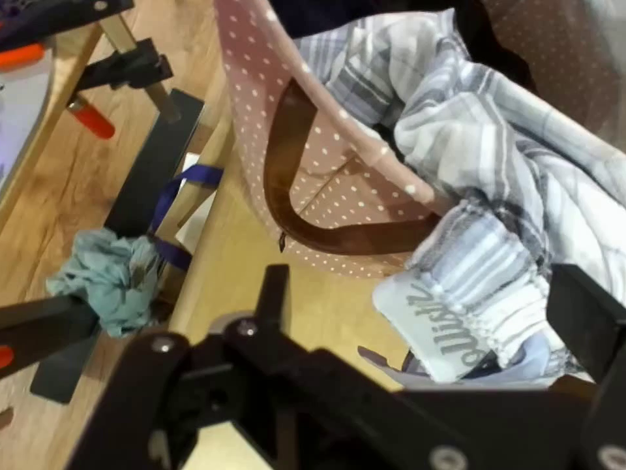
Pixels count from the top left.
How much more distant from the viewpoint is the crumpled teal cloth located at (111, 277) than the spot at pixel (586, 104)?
0.410 metres
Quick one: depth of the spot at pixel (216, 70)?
1.031 metres
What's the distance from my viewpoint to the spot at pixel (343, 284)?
0.666 metres
